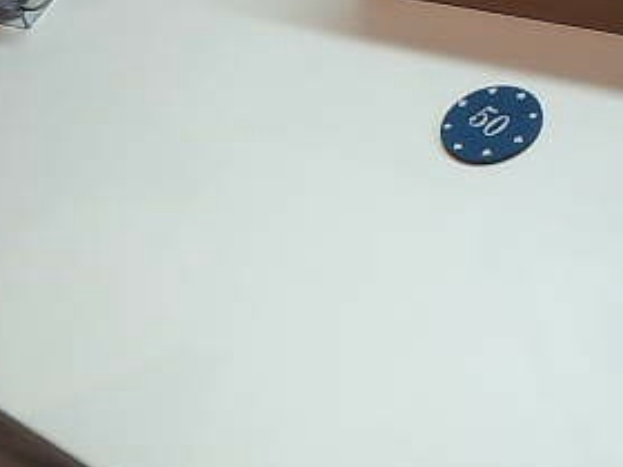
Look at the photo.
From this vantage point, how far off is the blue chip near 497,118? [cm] around 38.6 centimetres
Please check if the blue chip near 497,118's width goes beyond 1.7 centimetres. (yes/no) yes
